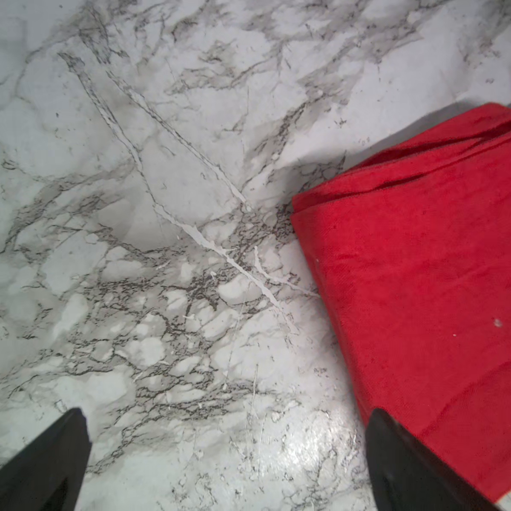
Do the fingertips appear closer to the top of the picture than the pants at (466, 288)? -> No
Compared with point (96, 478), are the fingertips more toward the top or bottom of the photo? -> Top
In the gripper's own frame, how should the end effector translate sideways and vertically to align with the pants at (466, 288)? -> Right by 19.2 cm; down by 3.0 cm
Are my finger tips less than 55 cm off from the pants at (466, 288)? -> Yes
